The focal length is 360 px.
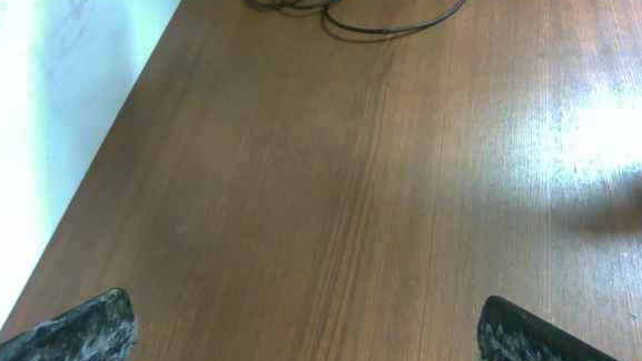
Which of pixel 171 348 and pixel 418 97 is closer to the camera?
pixel 171 348

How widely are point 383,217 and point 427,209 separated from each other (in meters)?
0.048

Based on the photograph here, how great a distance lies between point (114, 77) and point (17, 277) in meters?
0.316

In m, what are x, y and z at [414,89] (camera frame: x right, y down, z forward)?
(0.120, -0.117, 0.467)

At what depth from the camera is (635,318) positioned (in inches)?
12.03

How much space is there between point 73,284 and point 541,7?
27.76 inches

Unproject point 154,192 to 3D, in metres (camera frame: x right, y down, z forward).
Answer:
(-0.225, 0.017, 0.481)

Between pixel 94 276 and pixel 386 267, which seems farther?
pixel 94 276

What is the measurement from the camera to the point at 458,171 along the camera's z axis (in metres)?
0.401

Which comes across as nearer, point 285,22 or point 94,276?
point 94,276

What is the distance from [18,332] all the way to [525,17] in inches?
29.87

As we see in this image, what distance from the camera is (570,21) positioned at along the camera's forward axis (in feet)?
1.531

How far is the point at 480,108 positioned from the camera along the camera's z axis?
43.3 centimetres

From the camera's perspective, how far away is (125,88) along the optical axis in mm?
582

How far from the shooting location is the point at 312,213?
1.359ft

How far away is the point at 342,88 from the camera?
0.494 meters

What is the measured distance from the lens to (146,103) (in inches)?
22.41
